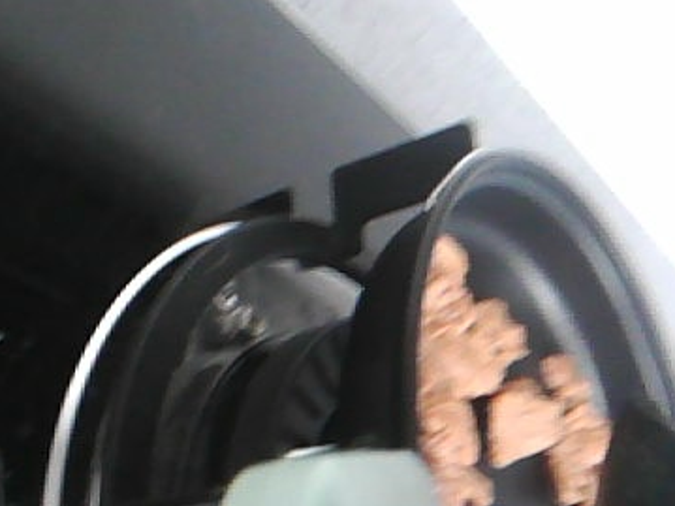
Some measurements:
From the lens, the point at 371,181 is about 281 mm away.
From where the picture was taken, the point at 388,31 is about 405 mm away.
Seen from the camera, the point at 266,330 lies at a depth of 254 mm.
